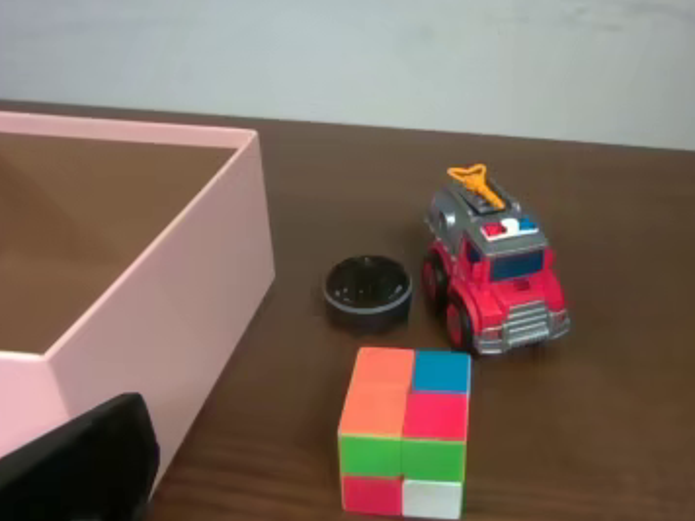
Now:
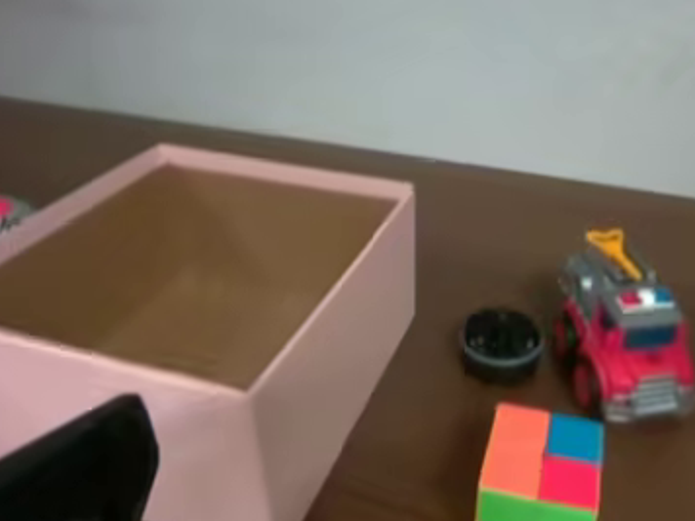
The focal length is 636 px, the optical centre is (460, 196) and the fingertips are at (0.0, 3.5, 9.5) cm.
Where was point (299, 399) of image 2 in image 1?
[124, 362]
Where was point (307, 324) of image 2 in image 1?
[123, 277]
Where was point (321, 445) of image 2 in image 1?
[164, 416]
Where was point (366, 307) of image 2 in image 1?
[206, 261]
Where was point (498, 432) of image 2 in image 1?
[359, 375]
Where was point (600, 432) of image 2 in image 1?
[468, 363]
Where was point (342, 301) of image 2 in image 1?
[170, 251]
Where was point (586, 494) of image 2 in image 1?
[454, 426]
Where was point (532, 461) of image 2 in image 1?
[396, 400]
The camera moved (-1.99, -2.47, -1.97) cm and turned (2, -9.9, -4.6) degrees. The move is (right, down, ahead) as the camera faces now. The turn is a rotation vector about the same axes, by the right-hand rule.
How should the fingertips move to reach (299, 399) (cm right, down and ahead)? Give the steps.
Same point in image 1: (124, 362)
Lens distortion: small
With the camera's turn undone = (124, 362) rotated by (-2, 9.9, 4.6) degrees = (240, 351)
Parallax in x = 240 − 299 = -59 px
Pixels from centre = 240 − 460 = -220 px
Depth = (focal length × move right − pixels from centre × move ahead) / parallax = (636 × (-1.99) − (-220) × (-1.97)) / (-59) = (-1265.64 − 433.4) / (-59) = -1699.04 / (-59) = 28.8 cm
Right of the camera = (x − centre x) × depth / focal length = (299 − 460) × 28.8 / 636 = -7.3 cm
Down from the camera = (y − centre y) × depth / focal length = (399 − 196) × 28.8 / 636 = 9.2 cm
Offset = (right, down, depth) − fingertips = (-7.3, 9.2, 28.8) − (0.0, 3.5, 9.5) = (-7.3, 5.7, 19.3) cm
Between the fingers? no
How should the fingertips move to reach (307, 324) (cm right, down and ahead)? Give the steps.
Same point in image 1: (123, 277)
Lens distortion: small
With the camera's turn undone = (123, 277) rotated by (-2, 9.9, 4.6) degrees = (246, 272)
Parallax in x = 246 − 307 = -61 px
Pixels from centre = 246 − 460 = -214 px
Depth = (focal length × move right − pixels from centre × move ahead) / parallax = (636 × (-1.99) − (-214) × (-1.97)) / (-61) = (-1265.64 − 421.58) / (-61) = -1687.22 / (-61) = 27.7 cm
Right of the camera = (x − centre x) × depth / focal length = (307 − 460) × 27.7 / 636 = -6.7 cm
Down from the camera = (y − centre y) × depth / focal length = (324 − 196) × 27.7 / 636 = 5.6 cm
Offset = (right, down, depth) − fingertips = (-6.7, 5.6, 27.7) − (0.0, 3.5, 9.5) = (-6.7, 2.1, 18.2) cm
Between the fingers? no
